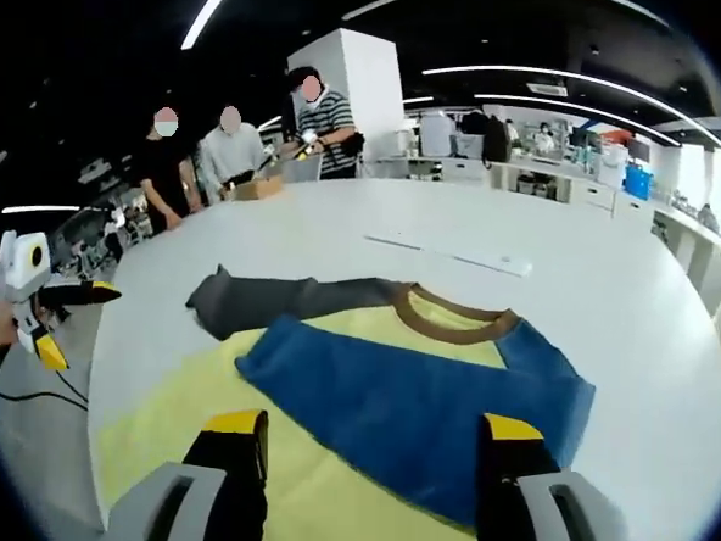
The real-world distance between the spot at x=396, y=174 and the brown collar at x=448, y=321 is approximately 2.64m.
The picture puts the spot at x=286, y=187 at a depth of 1.40m.
The brown collar at x=448, y=321 appears at a camera distance of 0.25m.
Of the two, the folded blue sleeve at x=418, y=400 and the dark grey sleeve at x=283, y=299, the one nearest the camera is the folded blue sleeve.
